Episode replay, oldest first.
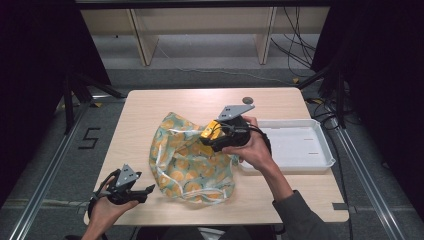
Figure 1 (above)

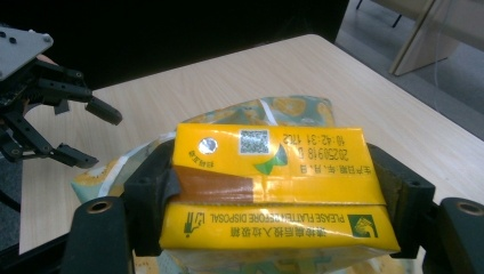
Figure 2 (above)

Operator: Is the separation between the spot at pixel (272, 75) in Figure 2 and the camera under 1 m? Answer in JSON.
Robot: {"estimate": true}
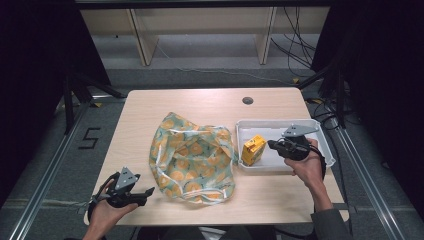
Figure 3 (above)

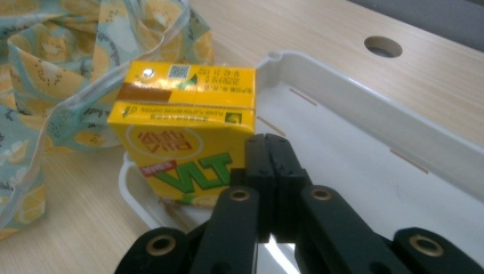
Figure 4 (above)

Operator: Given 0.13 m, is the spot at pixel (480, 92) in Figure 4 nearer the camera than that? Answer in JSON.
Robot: {"estimate": false}
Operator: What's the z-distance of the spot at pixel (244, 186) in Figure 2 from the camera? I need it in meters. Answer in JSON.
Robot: {"estimate_m": 0.074}
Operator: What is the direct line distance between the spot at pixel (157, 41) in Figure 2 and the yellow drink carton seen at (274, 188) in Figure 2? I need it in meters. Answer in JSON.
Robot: {"estimate_m": 0.800}
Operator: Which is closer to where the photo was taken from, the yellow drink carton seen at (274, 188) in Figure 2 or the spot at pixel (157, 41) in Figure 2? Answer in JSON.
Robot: {"estimate": "yellow drink carton seen at (274, 188) in Figure 2"}
